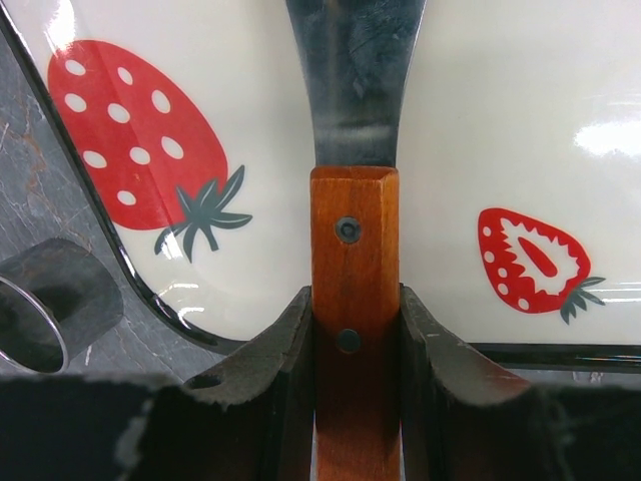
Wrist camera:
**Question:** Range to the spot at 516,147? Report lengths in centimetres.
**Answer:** Approximately 11.9 cm.

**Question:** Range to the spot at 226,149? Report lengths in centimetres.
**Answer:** Approximately 15.9 cm.

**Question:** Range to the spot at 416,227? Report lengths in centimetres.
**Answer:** Approximately 14.3 cm.

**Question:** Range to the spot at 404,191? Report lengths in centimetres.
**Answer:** Approximately 13.9 cm.

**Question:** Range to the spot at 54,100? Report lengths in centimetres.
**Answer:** Approximately 16.3 cm.

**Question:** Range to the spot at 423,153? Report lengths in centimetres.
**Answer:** Approximately 13.1 cm.

